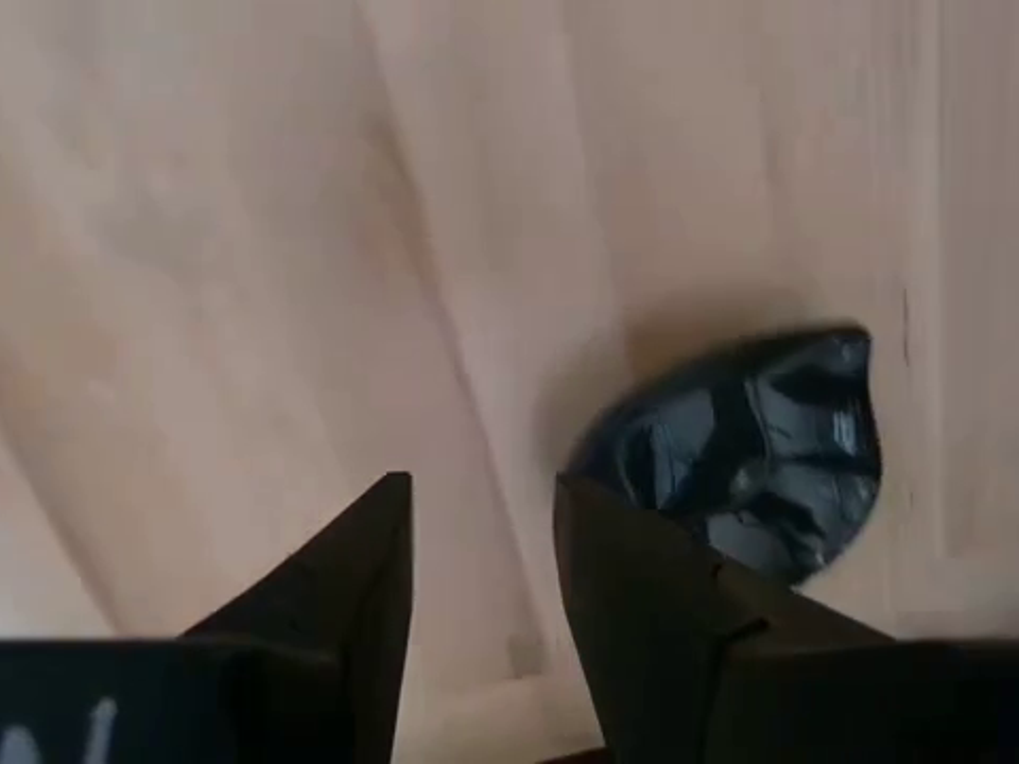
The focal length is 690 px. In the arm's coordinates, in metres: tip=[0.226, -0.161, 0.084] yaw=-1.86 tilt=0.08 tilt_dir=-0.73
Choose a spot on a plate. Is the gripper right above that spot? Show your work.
Plate: at (739, 455)
Where the gripper would land: (451, 365)
Offset right in the picture ≈ 0.077 m
Offset up in the picture ≈ -0.022 m
Picture right, in the arm's axes = (cos(yaw), sin(yaw)) = (cos(-1.86), sin(-1.86)) = (-0.285, -0.958)
Picture up, in the arm's axes = (-sin(yaw), cos(yaw)) = (0.958, -0.285)
Move = offset right * picture right + offset up * picture up = 0.077 * (-0.285, -0.958) + (-0.022) * (0.958, -0.285) = (-0.043, -0.067) m
Target = tip + move = (0.226, -0.161) + (-0.043, -0.067) = (0.183, -0.228) m
Length of the move = sqrt((-0.043)^2 + (-0.067)^2) = 0.080 m
Lined up (within 0.02 m)? 0.080 >= 0.02, so no
